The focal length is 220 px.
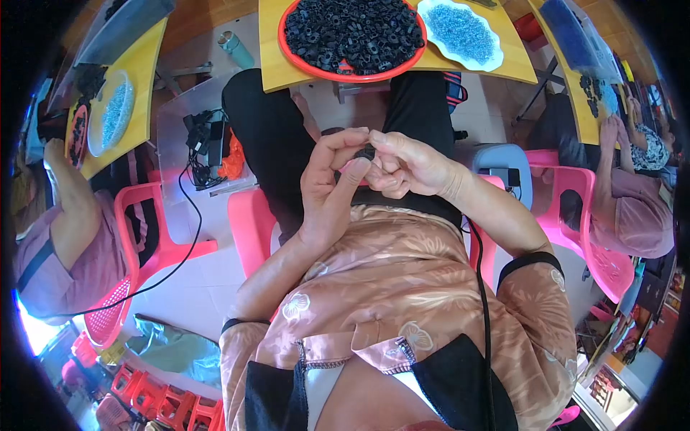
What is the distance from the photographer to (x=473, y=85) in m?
0.761

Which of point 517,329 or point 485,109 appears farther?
point 485,109

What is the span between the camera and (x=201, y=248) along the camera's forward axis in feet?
2.549

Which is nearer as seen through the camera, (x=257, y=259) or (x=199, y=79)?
(x=257, y=259)

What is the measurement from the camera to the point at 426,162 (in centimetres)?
20.6

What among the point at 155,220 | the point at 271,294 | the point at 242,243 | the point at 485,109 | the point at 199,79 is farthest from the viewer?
the point at 485,109

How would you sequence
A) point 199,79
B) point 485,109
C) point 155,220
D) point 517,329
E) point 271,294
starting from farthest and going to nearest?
point 485,109
point 199,79
point 155,220
point 271,294
point 517,329

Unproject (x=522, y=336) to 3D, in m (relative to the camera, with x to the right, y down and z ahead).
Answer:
(0.164, 0.112, 0.143)

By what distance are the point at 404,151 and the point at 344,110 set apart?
68.9 centimetres

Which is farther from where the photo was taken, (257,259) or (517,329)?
(257,259)

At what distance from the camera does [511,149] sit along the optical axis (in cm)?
53.9

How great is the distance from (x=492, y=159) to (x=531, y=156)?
254 millimetres

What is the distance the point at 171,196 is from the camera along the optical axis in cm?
45.5

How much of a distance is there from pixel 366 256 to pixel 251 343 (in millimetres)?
193

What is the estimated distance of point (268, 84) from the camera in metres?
0.289

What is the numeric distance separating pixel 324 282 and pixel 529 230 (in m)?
0.284

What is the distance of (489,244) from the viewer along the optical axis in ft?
1.290

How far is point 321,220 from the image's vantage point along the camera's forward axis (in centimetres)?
22.7

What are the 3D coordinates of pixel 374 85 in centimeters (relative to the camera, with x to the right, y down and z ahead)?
(8.4, -48.2, 70.0)

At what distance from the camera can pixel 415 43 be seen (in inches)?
10.18

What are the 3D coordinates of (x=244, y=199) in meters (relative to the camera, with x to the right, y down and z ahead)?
(-0.169, -0.031, 0.323)

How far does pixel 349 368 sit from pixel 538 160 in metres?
0.876

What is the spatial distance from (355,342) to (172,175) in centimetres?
62.8
